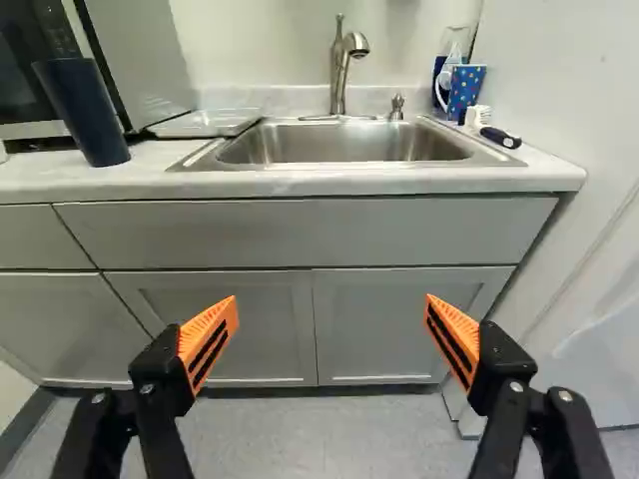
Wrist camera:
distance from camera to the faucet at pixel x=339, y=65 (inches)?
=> 27 in
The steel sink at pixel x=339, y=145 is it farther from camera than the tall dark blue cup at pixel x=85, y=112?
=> yes
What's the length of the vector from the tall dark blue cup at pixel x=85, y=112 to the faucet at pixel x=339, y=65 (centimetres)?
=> 61 cm
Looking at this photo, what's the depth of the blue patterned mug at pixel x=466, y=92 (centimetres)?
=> 67 cm
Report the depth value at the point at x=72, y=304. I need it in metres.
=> 0.57 m
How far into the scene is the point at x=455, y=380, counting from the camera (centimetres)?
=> 76 cm
